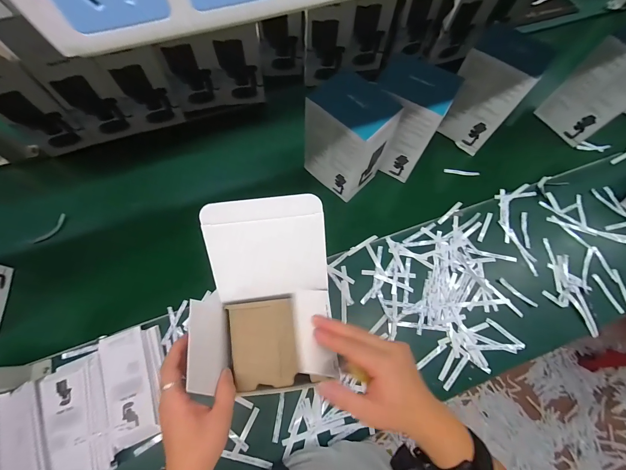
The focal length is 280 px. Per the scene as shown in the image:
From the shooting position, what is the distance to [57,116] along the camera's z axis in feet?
2.100

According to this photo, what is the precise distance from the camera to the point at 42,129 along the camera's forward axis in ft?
2.164

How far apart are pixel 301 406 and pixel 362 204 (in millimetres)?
523

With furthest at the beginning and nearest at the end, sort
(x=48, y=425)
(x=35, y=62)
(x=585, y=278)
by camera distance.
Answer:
1. (x=585, y=278)
2. (x=35, y=62)
3. (x=48, y=425)

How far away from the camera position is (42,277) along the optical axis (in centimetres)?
68.8

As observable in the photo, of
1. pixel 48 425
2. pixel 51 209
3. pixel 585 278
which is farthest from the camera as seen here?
pixel 51 209

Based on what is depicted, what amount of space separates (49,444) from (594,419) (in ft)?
5.832

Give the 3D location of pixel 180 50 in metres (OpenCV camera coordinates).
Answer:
(-0.302, -0.420, 0.645)

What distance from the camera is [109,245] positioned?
0.772 metres

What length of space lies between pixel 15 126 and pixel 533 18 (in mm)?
1545

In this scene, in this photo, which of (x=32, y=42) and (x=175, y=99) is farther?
(x=175, y=99)

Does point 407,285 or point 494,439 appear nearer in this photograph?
point 407,285

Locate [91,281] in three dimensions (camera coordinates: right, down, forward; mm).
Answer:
(-597, 125, 763)

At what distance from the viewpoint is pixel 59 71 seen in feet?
1.867

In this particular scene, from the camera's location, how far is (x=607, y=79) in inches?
25.96

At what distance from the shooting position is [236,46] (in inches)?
26.58

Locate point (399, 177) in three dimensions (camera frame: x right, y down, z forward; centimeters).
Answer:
(22.2, -14.7, 72.8)

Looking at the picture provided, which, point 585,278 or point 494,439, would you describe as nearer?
point 585,278

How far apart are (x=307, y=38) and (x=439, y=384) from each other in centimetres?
84.9

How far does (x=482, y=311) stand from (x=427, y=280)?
130 millimetres

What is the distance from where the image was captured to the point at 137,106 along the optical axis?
696 millimetres

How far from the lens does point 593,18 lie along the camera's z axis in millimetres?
990

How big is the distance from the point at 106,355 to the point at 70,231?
1.195 feet
